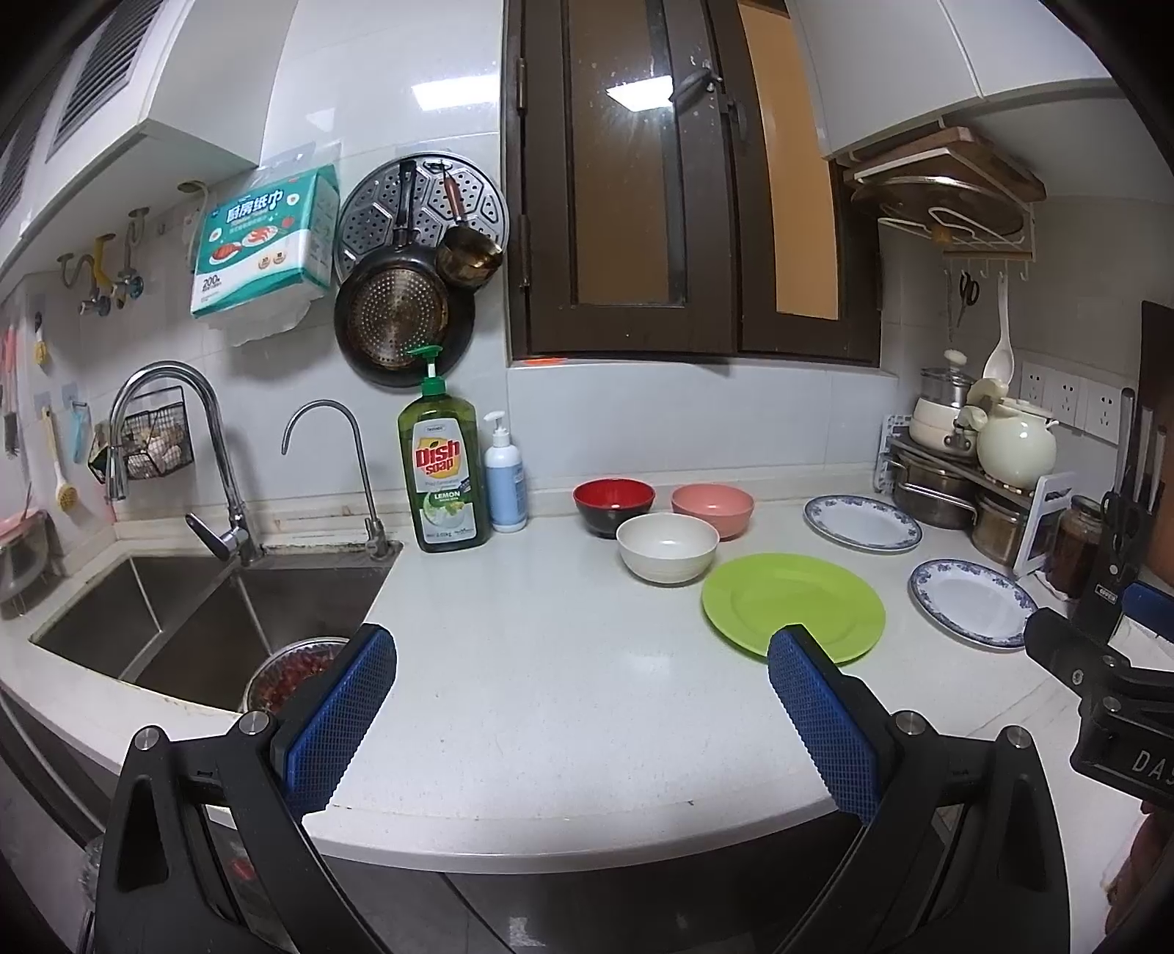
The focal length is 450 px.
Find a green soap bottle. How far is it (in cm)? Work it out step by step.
Position in the image: (438, 425)
Opposite edges: (402, 453), (478, 443)
Size in pixels = √((478 - 402)² + (453 - 443)²) = 77 px
Real size ≈ 10.4 cm
Distance = focal length × real size / size in pixels = 450 × 10.4 / 77 = 60.8 cm
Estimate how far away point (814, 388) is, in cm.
71.1
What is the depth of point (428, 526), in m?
0.605
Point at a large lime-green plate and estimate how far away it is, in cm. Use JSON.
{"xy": [760, 594], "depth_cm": 48.5}
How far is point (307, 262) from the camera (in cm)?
46.7
